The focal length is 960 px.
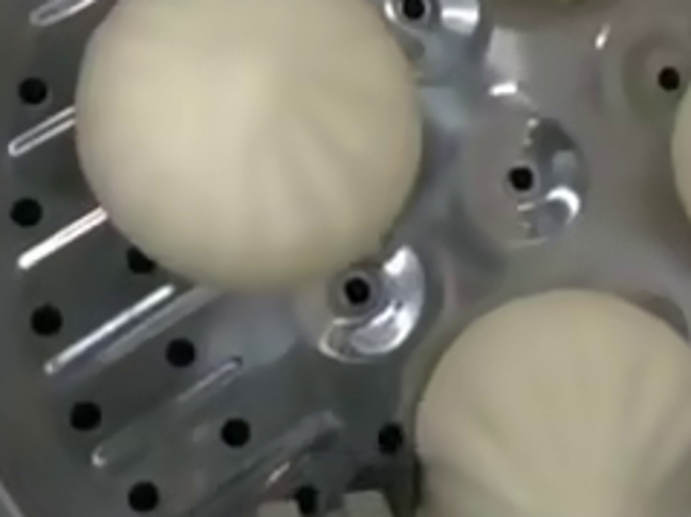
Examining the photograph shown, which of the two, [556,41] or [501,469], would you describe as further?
[556,41]

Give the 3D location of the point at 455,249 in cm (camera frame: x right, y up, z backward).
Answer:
(2.8, 0.2, -23.9)

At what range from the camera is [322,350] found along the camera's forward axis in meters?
0.238

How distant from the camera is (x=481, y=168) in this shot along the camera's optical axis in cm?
24.0

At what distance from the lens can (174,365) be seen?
235 mm

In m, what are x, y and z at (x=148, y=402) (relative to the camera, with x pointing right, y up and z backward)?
(-0.044, -0.034, -0.234)

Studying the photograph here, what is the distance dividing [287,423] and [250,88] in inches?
3.36

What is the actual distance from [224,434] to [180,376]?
1.7 centimetres

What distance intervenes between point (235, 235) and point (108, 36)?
0.048m

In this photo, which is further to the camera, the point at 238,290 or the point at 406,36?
the point at 406,36

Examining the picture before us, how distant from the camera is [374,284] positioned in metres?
0.239

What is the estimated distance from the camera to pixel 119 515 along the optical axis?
228mm

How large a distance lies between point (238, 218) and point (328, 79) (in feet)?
0.109

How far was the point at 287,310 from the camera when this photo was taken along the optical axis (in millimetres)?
238

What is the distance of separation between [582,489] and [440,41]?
0.116 meters

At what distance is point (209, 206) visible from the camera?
7.78 inches

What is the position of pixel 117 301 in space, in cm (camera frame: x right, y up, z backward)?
(-5.1, -1.0, -23.5)

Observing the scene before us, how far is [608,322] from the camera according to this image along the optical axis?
0.730 ft

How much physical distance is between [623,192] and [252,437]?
4.36 inches

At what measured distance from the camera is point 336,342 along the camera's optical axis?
23.9cm
